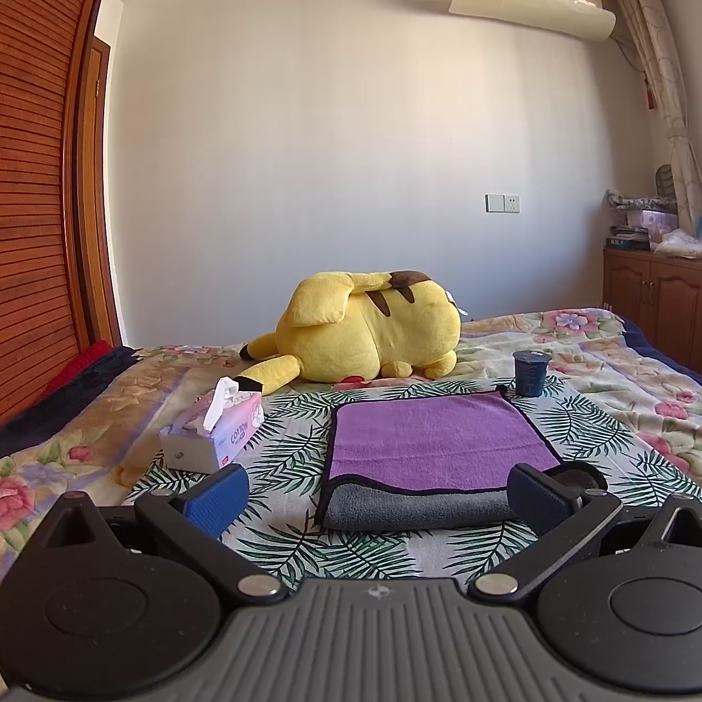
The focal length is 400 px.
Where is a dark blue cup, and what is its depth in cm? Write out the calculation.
Position in the image: (531, 372)
Endpoints: (532, 350), (532, 397)
Size in the image = 397 - 350 = 47 px
Actual size ≈ 8.0 cm
Distance = focal length · actual size / size in the image = 400 · 8.0 / 47 = 68.1 cm
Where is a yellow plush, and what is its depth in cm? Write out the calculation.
Position in the image: (372, 335)
Endpoints: (344, 272), (354, 380)
Size in the image = √((354 - 344)² + (380 - 272)²) = 108 px
Actual size ≈ 22.3 cm
Distance = focal length · actual size / size in the image = 400 · 22.3 / 108 = 82.6 cm
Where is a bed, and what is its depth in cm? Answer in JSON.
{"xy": [620, 378], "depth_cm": 75.2}
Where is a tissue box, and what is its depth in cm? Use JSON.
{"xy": [215, 432], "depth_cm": 45.8}
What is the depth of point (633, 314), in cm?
164.0
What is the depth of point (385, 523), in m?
0.358
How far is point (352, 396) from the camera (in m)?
0.697
